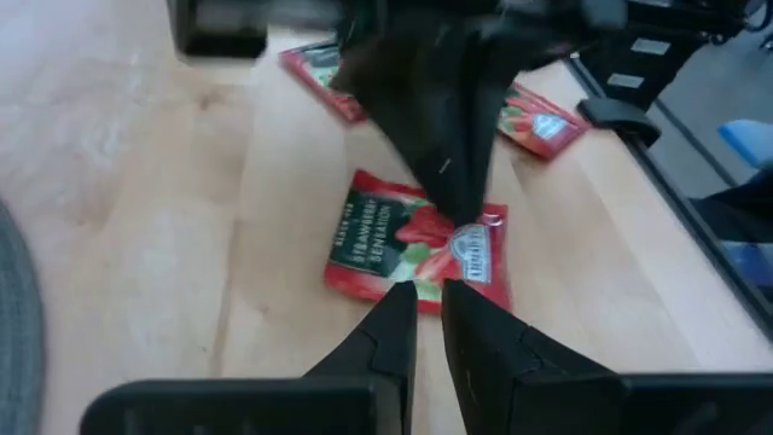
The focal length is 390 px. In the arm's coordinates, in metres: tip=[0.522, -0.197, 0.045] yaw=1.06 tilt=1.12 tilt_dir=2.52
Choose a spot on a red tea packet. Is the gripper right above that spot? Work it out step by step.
Red tea packet: at (399, 243)
Where the gripper would land: (395, 351)
Offset right in the image ≈ 0.001 m
Offset up in the image ≈ 0.047 m
Image right, in the arm's axes = (cos(yaw), sin(yaw)) = (cos(1.06), sin(1.06)) = (0.489, 0.872)
Image up, in the arm's axes = (-sin(yaw), cos(yaw)) = (-0.872, 0.489)
Move = offset right × image right + offset up × image up = 0.001 × (0.489, 0.872) + 0.047 × (-0.872, 0.489) = (-0.040, 0.024) m
New position = tip + move = (0.522, -0.197) + (-0.040, 0.024) = (0.482, -0.173) m
Length of the move = √((-0.040)² + 0.024²) = 0.047 m
Lined up (within 0.02 m)? 0.047 ≥ 0.02, so no
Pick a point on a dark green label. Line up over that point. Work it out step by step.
Dark green label: at (368, 249)
Where the gripper would land: (395, 351)
Offset right in the image ≈ -0.012 m
Offset up in the image ≈ 0.042 m
Image right, in the arm's axes = (cos(yaw), sin(yaw)) = (cos(1.06), sin(1.06)) = (0.489, 0.872)
Image up, in the arm's axes = (-sin(yaw), cos(yaw)) = (-0.872, 0.489)
Move = offset right × image right + offset up × image up = -0.012 × (0.489, 0.872) + 0.042 × (-0.872, 0.489) = (-0.042, 0.010) m
New position = tip + move = (0.522, -0.197) + (-0.042, 0.010) = (0.480, -0.187) m
Length of the move = √((-0.042)² + 0.010²) = 0.043 m
Lined up before moving (within 0.02 m)? 0.043 ≥ 0.02, so no
